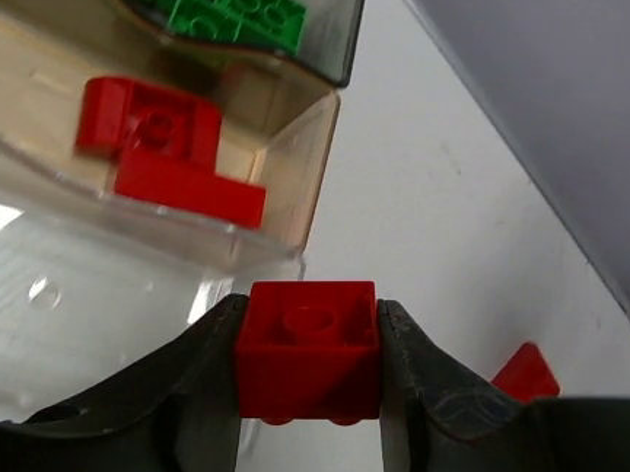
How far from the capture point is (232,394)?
120 mm

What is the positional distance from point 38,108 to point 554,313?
1.127 ft

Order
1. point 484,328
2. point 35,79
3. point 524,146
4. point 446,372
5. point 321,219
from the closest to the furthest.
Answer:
point 446,372 < point 35,79 < point 321,219 < point 484,328 < point 524,146

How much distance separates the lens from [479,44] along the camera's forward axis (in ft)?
1.41

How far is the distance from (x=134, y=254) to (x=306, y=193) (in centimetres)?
8.4

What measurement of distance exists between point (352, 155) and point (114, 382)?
0.26 m

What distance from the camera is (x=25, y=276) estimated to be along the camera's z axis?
0.777 ft

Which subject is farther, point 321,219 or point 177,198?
point 321,219

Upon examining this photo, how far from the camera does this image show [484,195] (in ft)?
1.27

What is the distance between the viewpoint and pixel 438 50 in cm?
39.5

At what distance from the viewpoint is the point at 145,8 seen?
28.5 centimetres

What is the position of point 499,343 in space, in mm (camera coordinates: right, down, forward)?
(119, 69, 365)

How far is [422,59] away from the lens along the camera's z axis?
1.258ft

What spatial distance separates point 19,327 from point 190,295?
7.2cm

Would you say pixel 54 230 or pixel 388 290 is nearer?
pixel 54 230

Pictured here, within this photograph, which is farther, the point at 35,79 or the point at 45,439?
the point at 35,79

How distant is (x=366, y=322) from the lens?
129 millimetres

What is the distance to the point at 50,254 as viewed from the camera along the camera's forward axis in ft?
0.80

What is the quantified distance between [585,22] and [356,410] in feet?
1.16

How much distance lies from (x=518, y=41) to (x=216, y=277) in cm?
28.6

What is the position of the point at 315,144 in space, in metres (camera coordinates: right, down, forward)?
(0.001, -0.040, 0.254)

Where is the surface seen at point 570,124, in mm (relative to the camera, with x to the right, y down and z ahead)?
(194, -84, 427)

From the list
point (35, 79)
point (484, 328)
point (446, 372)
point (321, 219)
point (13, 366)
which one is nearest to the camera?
point (446, 372)
